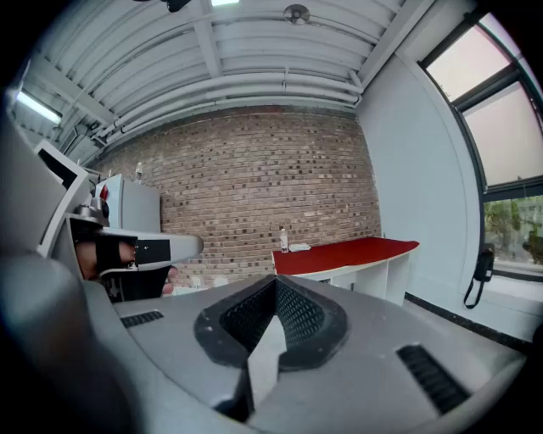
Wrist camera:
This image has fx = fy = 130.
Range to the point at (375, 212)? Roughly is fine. 137 centimeters
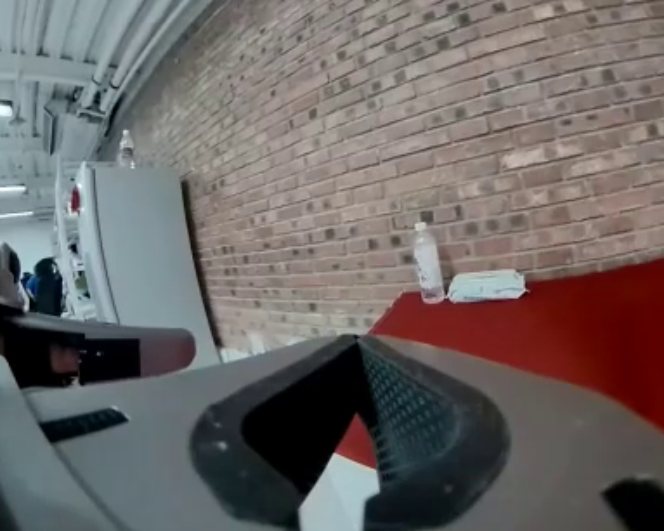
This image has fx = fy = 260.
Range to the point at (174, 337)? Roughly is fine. 13 centimeters
